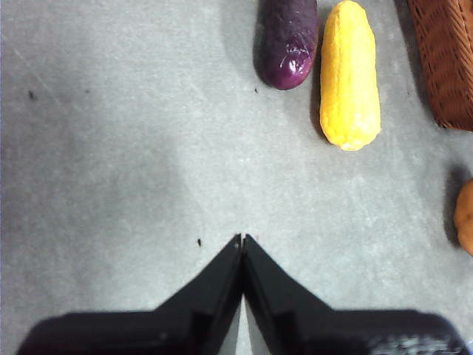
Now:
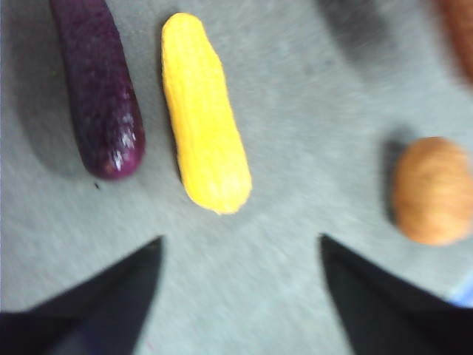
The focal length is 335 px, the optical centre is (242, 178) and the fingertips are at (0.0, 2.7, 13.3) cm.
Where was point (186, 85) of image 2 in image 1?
[353, 39]
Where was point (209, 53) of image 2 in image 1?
[368, 30]
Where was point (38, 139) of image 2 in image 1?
[229, 36]
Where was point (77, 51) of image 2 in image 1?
out of view
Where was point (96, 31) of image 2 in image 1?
out of view
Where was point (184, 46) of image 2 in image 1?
[355, 17]
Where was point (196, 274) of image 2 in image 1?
[305, 199]
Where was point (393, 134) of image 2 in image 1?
[456, 167]
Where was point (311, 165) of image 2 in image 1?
[401, 159]
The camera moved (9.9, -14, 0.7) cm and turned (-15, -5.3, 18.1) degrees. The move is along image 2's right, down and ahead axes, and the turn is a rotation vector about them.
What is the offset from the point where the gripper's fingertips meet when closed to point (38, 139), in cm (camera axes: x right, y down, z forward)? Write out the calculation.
Same point in image 1: (229, 36)
Lens distortion: small
With the camera's turn undone = (229, 36) rotated by (15, 5.3, -18.1) degrees = (194, -72)
Parallax in y = -72 - 139 = -211 px
Pixels from centre = -72 - 178 = -250 px
Depth = (focal length * move down - pixels from centre * move ahead) / parallax = (335 * (-14) - (-250) * 0.7) / (-211) = (-4690 - (-175)) / (-211) = -4515 / (-211) = 21.4 cm
Right of the camera ≈ -12.9 cm
Down from the camera ≈ -2.4 cm
Offset = (right, down, depth) - fingertips = (-12.9, -2.4, 21.4) - (0.0, 2.7, 13.3) = (-12.9, -5.1, 8.1) cm
Between the fingers? no
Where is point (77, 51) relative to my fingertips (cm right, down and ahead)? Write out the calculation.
Same point in image 1: out of view, so can't triangulate
Depth ≈ 20.4 cm
Right of the camera ≈ -9.9 cm
Down from the camera ≈ -7.7 cm
Offset = (right, down, depth) - fingertips = (-9.9, -7.7, 20.4) - (0.0, 2.7, 13.3) = (-9.9, -10.4, 7.1) cm
Between the fingers? no
